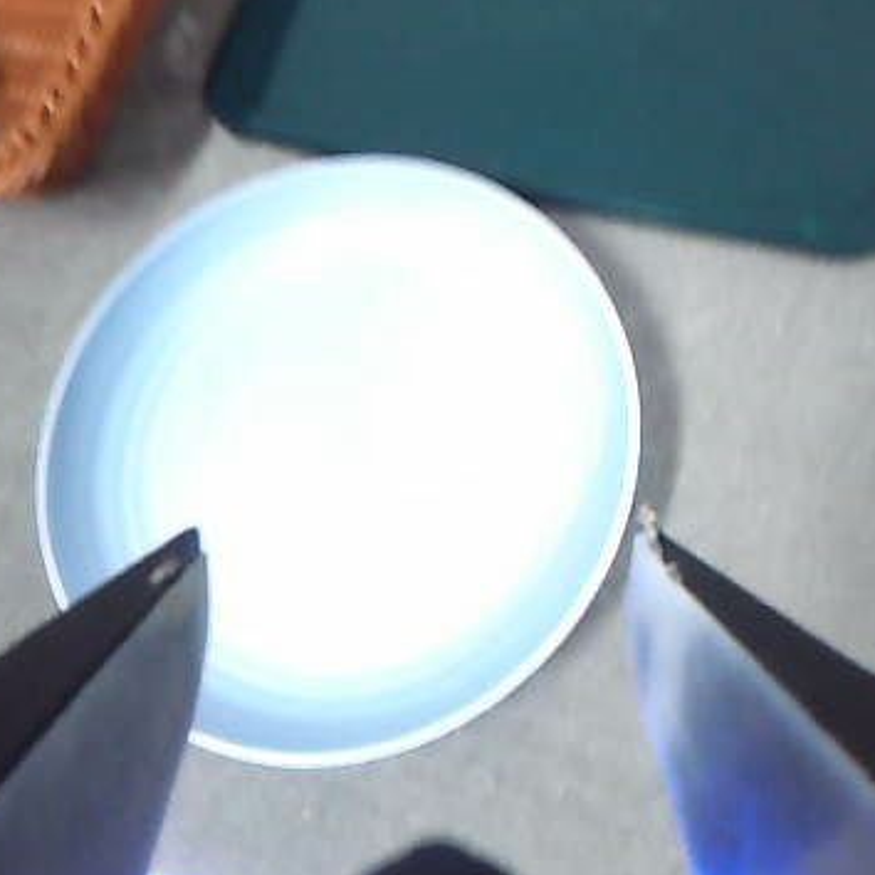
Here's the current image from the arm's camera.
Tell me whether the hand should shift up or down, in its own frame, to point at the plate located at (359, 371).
down
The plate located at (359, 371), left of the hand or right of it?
left
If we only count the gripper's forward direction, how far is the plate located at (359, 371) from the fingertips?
24.6 cm
